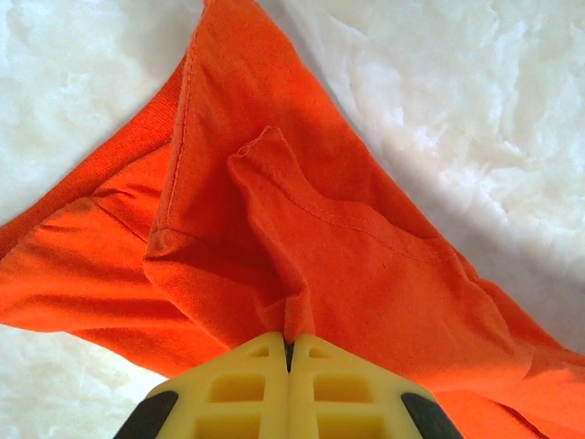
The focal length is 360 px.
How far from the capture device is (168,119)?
173 millimetres

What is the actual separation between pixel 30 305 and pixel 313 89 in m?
0.177

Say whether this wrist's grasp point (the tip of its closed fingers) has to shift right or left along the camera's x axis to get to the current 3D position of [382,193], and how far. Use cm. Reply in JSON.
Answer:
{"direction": "right", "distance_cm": 5.4}

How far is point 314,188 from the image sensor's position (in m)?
0.196

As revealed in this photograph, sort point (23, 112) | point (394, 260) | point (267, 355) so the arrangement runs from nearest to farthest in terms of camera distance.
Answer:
point (267, 355) → point (23, 112) → point (394, 260)

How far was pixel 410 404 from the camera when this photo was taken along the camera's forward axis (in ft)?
0.197

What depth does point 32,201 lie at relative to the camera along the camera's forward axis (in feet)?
0.572

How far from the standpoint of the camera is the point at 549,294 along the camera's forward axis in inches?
10.47

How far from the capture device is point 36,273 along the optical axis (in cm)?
17.1

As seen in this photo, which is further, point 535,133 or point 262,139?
point 535,133

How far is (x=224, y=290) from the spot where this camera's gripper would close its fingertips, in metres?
0.045

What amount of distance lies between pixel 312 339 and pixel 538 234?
0.237 meters

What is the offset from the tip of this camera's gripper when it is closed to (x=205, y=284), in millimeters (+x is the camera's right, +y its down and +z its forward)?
(-31, -11, 39)

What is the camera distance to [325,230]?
19.4cm

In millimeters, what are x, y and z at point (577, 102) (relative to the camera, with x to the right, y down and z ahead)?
(188, -77, 230)

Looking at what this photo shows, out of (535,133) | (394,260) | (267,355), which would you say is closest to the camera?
(267,355)

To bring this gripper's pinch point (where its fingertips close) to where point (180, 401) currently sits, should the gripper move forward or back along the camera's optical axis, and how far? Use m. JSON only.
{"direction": "back", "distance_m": 0.033}

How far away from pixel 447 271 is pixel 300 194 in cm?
10.6

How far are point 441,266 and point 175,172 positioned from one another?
0.163 meters

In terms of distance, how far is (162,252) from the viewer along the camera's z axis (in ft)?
0.466

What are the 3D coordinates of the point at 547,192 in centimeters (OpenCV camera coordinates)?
(17.8, -2.0, 24.2)

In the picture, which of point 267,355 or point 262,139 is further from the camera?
point 262,139

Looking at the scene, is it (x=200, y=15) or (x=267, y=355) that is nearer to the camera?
(x=267, y=355)

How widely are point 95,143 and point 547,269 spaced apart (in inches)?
11.99

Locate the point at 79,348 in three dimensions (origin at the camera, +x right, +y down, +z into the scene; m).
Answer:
(-0.115, 0.070, 0.197)

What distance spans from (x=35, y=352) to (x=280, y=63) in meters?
0.200

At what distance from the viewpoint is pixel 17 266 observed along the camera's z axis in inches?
6.62
